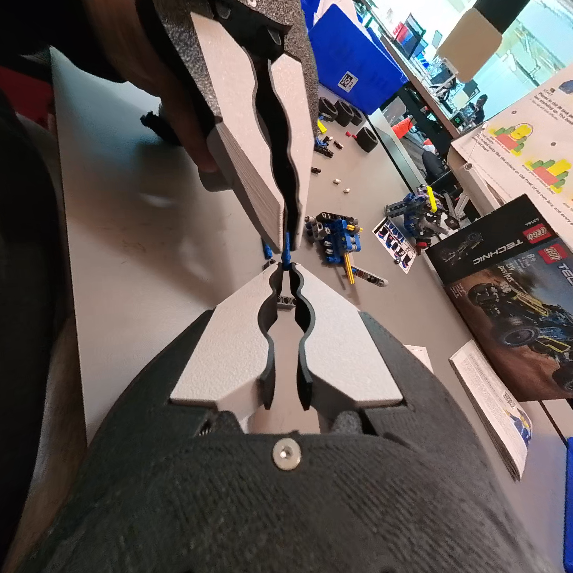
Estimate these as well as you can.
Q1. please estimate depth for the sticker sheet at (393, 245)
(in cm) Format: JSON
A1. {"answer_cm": 35.8}

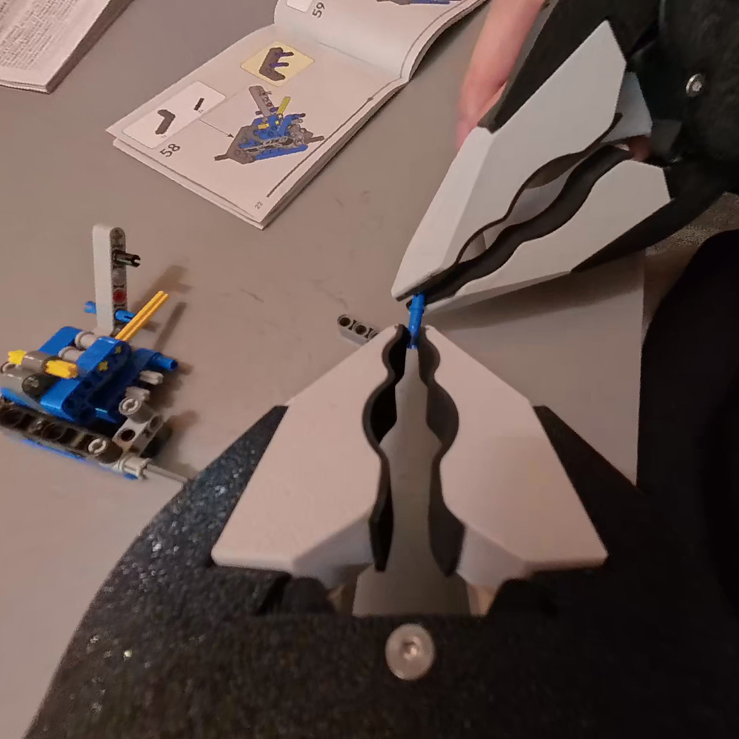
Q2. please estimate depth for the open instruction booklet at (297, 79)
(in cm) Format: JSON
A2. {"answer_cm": 24.9}

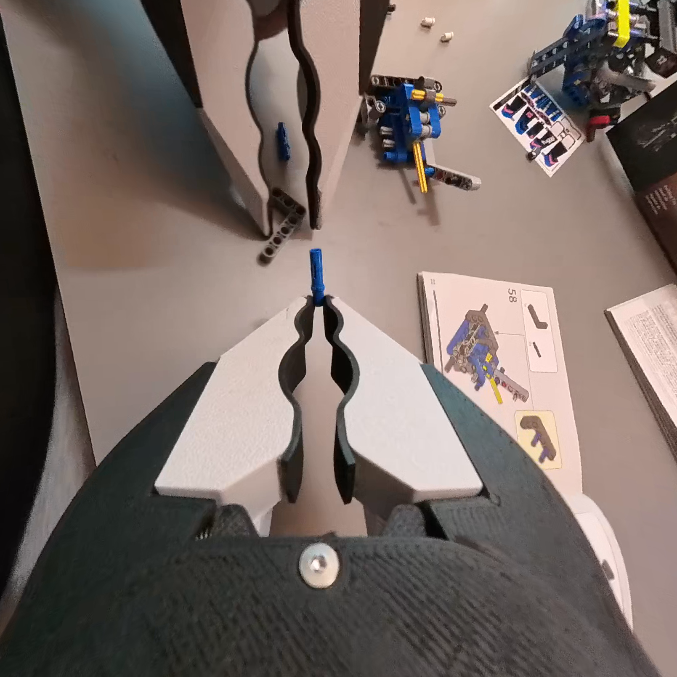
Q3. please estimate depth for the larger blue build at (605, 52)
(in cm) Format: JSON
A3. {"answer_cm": 29.2}

